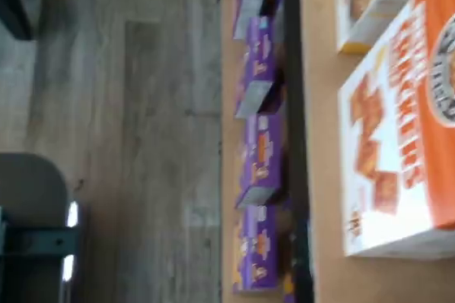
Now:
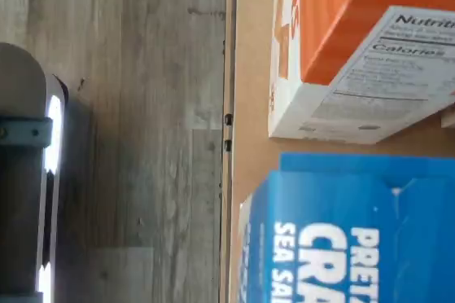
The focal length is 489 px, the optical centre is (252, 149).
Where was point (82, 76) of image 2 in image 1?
[81, 177]
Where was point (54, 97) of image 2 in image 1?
[73, 203]
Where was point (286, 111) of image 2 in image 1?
[390, 243]
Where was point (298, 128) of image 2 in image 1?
[385, 252]
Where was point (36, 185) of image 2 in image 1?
[55, 294]
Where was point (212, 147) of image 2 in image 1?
[208, 244]
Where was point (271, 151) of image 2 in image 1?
[349, 269]
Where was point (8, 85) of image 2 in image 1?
[30, 194]
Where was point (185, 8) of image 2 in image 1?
[182, 111]
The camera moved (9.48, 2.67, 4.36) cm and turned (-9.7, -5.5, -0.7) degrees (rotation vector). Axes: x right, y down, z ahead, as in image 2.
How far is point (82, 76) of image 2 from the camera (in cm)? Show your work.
Same point in image 1: (81, 177)
Lens distortion: small
Without the rotation = (81, 177) rotated by (9.7, 5.5, 0.7) degrees = (132, 93)
Parallax in x = 132 - 82 = 50 px
Pixels from centre = 132 - 252 = -120 px
Depth = (focal length * move right - pixels from centre * move ahead) / parallax = (489 * 9.48 - (-120) * 4.36) / 50 = (4635.72 - (-523.2)) / 50 = 5158.92 / 50 = 103.2 cm
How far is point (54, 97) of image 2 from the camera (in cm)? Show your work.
Same point in image 1: (73, 203)
Lens distortion: small
Without the rotation = (73, 203) rotated by (9.7, 5.5, 0.7) degrees = (125, 118)
Parallax in x = 125 - 54 = 71 px
Pixels from centre = 125 - 252 = -127 px
Depth = (focal length * move right - pixels from centre * move ahead) / parallax = (489 * 9.48 - (-127) * 4.36) / 71 = (4635.72 - (-553.72)) / 71 = 5189.44 / 71 = 73.1 cm
